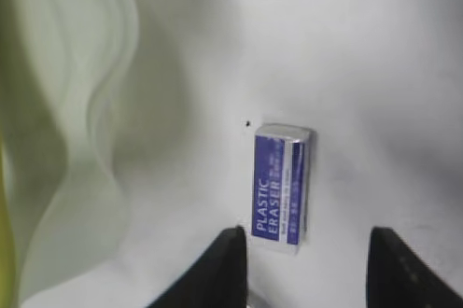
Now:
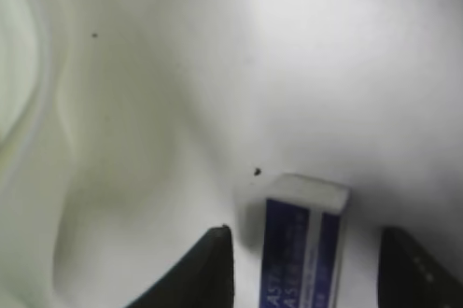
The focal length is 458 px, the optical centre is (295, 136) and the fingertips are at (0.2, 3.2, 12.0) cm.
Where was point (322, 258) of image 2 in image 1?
[294, 175]
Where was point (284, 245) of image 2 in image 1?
[268, 168]
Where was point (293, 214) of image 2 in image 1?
[273, 144]
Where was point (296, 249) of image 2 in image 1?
[276, 170]
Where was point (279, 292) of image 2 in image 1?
[266, 205]
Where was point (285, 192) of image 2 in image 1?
[267, 131]
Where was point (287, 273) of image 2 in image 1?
[270, 189]
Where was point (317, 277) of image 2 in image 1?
[292, 190]
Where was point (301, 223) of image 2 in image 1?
[278, 151]
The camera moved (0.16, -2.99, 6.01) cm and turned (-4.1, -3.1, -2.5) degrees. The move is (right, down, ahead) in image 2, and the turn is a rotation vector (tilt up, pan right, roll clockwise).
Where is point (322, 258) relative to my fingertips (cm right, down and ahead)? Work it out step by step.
In image 1: (294, 175)
Lens distortion: small
With the camera's turn undone = (294, 175) rotated by (4.1, 3.1, 2.5) degrees = (318, 143)
Shift in y = 143 - 258 = -115 px
Pixels from centre = 143 - 136 = 7 px
Depth = (focal length * move down - pixels from centre * move ahead) / shift = (458 * (-2.99) - 7 * 6.01) / (-115) = (-1369.42 - 42.07) / (-115) = -1411.49 / (-115) = 12.3 cm
Right of the camera = (x - centre x) * depth / focal length = (322 - 295) * 12.3 / 458 = 0.7 cm
Down from the camera = (y - centre y) * depth / focal length = (258 - 136) * 12.3 / 458 = 3.3 cm
From the fingertips = (right, down, depth) - fingertips = (0.7, 3.3, 12.3) - (0.2, 3.2, 12.0) = (0.5, 0.1, 0.3) cm
Between the fingers? yes
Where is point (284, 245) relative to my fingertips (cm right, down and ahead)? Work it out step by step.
In image 1: (268, 168)
Lens distortion: small
With the camera's turn undone = (268, 168) rotated by (4.1, 3.1, 2.5) degrees = (292, 134)
Shift in y = 134 - 245 = -111 px
Pixels from centre = 134 - 136 = -2 px
Depth = (focal length * move down - pixels from centre * move ahead) / shift = (458 * (-2.99) - (-2) * 6.01) / (-111) = (-1369.42 - (-12.02)) / (-111) = -1357.4 / (-111) = 12.2 cm
Right of the camera = (x - centre x) * depth / focal length = (284 - 295) * 12.2 / 458 = -0.3 cm
Down from the camera = (y - centre y) * depth / focal length = (245 - 136) * 12.2 / 458 = 2.9 cm
From the fingertips = (right, down, depth) - fingertips = (-0.3, 2.9, 12.2) - (0.2, 3.2, 12.0) = (-0.5, -0.3, 0.2) cm
Between the fingers? yes
